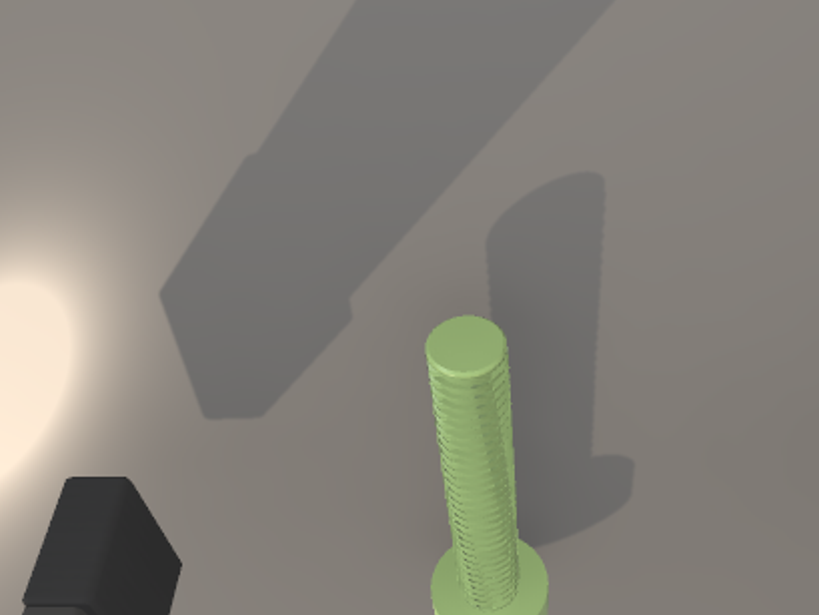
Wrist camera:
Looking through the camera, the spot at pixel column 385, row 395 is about 136 millimeters away.
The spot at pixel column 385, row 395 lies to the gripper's left.
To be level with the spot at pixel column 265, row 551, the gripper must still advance 13 millimeters.
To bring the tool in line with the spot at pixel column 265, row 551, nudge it left.
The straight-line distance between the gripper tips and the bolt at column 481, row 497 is 9 millimeters.
